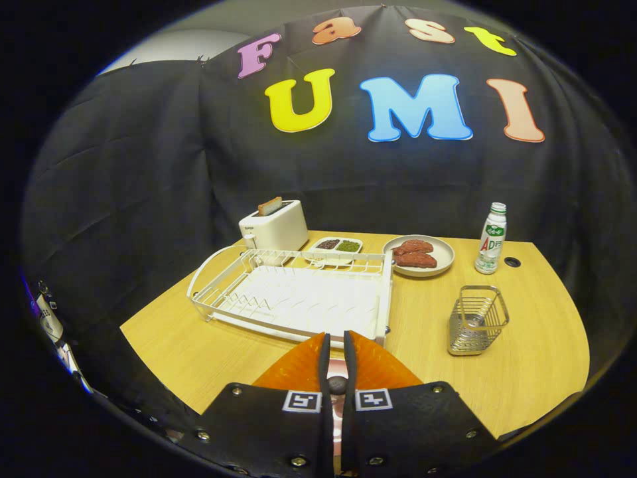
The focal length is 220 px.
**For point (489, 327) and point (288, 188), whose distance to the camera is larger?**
point (288, 188)

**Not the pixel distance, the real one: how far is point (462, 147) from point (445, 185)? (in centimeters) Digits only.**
16.5

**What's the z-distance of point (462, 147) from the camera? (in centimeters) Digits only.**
51.3

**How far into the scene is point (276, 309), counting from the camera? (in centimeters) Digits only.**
44.3

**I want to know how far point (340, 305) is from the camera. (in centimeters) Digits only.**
42.8

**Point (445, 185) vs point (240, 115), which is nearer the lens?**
point (445, 185)

